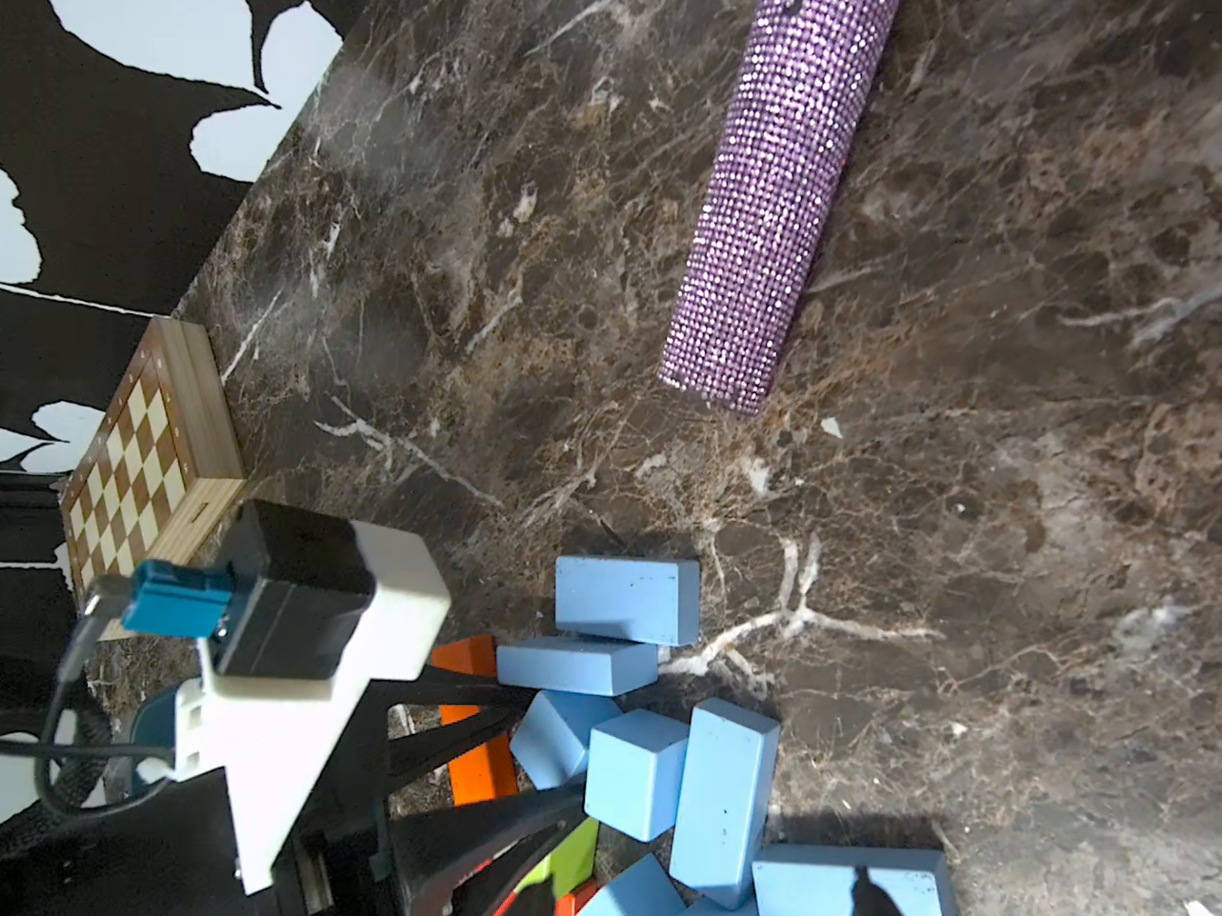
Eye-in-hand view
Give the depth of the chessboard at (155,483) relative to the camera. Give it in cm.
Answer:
Approximately 43.7 cm.
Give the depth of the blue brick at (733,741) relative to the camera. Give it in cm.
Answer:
Approximately 22.0 cm.
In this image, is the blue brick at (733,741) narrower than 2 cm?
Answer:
No.
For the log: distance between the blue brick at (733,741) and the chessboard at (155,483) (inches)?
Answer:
I get 17.8 in.
